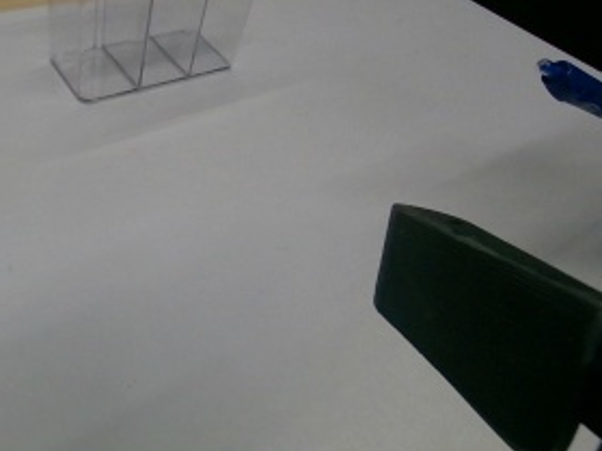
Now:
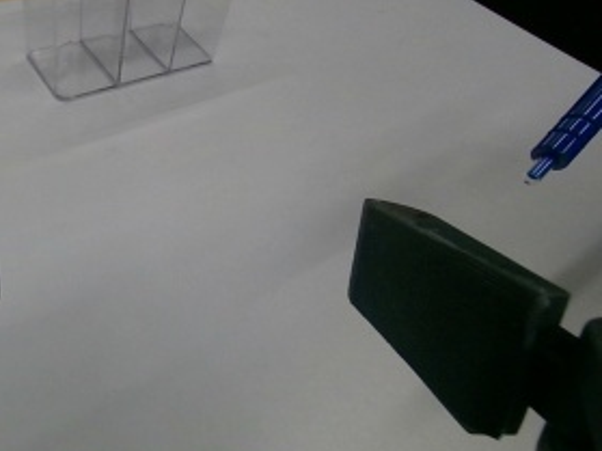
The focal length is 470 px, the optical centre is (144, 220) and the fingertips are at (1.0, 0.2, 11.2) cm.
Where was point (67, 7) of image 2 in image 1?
[92, 14]
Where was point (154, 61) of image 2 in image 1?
[174, 66]
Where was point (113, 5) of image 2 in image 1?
[136, 12]
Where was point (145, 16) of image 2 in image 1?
[166, 23]
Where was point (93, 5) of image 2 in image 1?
[117, 12]
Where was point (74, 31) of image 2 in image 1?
[97, 37]
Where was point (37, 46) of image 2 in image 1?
[61, 51]
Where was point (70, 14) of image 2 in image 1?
[94, 20]
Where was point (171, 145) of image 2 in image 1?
[191, 147]
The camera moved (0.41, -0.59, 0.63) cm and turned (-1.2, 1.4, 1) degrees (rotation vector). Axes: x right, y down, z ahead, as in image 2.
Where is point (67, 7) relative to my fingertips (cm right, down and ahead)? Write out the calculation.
Match in image 1: (92, 14)
Lens distortion: small
Without the rotation = (92, 14) rotated by (1.2, -1.4, -1) degrees = (76, 3)
Parallax in x = 76 - 67 = 9 px, too small to triangulate
Depth by eye ≈ 25.5 cm
Right of the camera = (x - centre x) · depth / focal length = (67 - 144) · 25.5 / 470 = -4.2 cm
Down from the camera = (y - centre y) · depth / focal length = (7 - 220) · 25.5 / 470 = -11.6 cm
Offset = (right, down, depth) - fingertips = (-4.2, -11.6, 25.5) - (1.0, 0.2, 11.2) = (-5.2, -11.8, 14.3) cm
Between the fingers? no
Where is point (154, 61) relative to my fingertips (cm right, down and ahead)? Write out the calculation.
Match in image 1: (174, 66)
Lens distortion: small
Without the rotation = (174, 66) rotated by (1.2, -1.4, -1) degrees = (160, 55)
Parallax in x = 160 - 154 = 6 px, too small to triangulate
Depth by eye ≈ 31.9 cm
Right of the camera = (x - centre x) · depth / focal length = (154 - 144) · 31.9 / 470 = 0.7 cm
Down from the camera = (y - centre y) · depth / focal length = (61 - 220) · 31.9 / 470 = -10.8 cm
Offset = (right, down, depth) - fingertips = (0.7, -10.8, 31.9) - (1.0, 0.2, 11.2) = (-0.3, -11.0, 20.7) cm
Between the fingers? no
